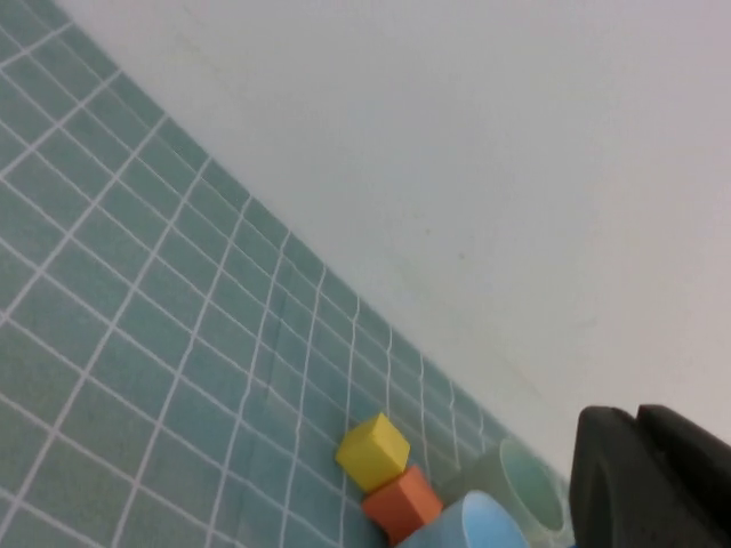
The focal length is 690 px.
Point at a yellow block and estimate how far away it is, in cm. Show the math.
Position in the image: (374, 450)
Edges: (350, 474), (399, 431)
Span in pixels = sqrt((399 - 350)^2 + (474 - 431)^2) = 65 px
Physical span: about 4.5 cm
Depth = focal length * physical span / span in pixels = 690 * 4.5 / 65 = 47.8 cm
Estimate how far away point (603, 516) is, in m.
0.100
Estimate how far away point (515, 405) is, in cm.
77.8
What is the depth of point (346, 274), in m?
0.678
